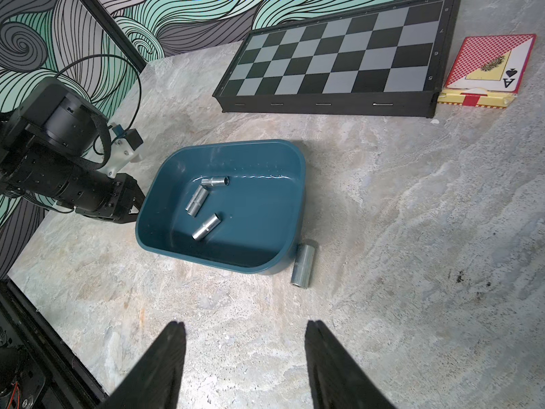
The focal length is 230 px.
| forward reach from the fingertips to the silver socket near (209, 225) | 0.229 meters |
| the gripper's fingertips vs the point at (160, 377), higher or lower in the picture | higher |
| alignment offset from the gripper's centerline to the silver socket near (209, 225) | 0.049 meters to the left, then 0.093 meters down |
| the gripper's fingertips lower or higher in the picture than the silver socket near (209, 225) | lower |
